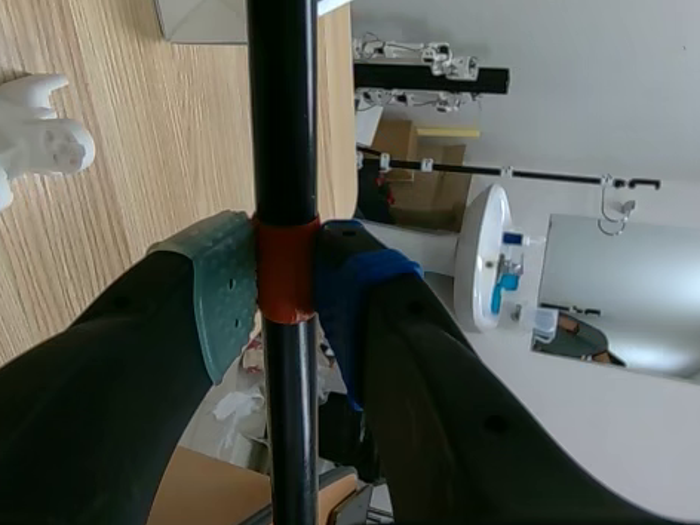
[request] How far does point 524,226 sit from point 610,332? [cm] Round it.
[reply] 56
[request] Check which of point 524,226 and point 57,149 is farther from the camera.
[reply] point 524,226
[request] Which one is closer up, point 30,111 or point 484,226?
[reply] point 30,111
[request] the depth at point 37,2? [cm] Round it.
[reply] 28
